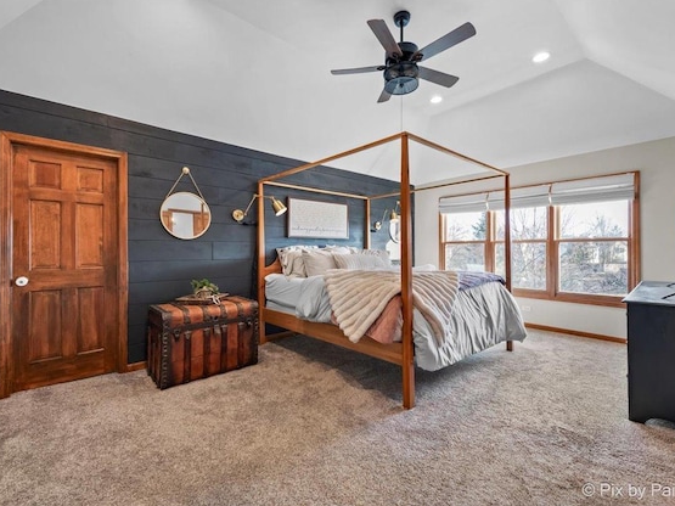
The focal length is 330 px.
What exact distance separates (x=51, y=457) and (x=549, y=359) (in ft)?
13.7

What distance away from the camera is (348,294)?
286cm

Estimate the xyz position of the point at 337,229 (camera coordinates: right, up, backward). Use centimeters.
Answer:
(0, 37, -509)

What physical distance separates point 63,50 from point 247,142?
1802 millimetres

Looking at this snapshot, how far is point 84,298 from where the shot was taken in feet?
9.87

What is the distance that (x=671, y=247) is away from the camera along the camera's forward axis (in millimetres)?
3836

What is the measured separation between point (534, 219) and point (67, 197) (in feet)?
18.8

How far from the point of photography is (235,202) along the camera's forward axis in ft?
13.0

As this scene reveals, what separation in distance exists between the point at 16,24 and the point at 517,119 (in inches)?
200

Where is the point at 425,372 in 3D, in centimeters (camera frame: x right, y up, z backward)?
(83, -114, -316)

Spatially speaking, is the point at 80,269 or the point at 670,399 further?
the point at 80,269

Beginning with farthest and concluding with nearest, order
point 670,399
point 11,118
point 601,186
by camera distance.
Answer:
point 601,186 > point 11,118 > point 670,399

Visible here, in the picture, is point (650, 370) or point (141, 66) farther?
point (141, 66)

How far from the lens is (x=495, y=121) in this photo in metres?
4.56

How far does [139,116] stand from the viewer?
10.4ft

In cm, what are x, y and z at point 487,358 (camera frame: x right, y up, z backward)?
(159, -112, -355)

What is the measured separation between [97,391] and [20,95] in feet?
8.12

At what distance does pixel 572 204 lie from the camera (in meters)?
4.61

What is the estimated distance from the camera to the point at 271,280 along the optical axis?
4.00 metres

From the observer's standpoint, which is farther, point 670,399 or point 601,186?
point 601,186

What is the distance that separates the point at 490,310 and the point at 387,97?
227cm

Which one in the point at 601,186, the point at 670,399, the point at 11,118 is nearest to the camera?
the point at 670,399

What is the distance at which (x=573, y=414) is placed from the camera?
2340 mm
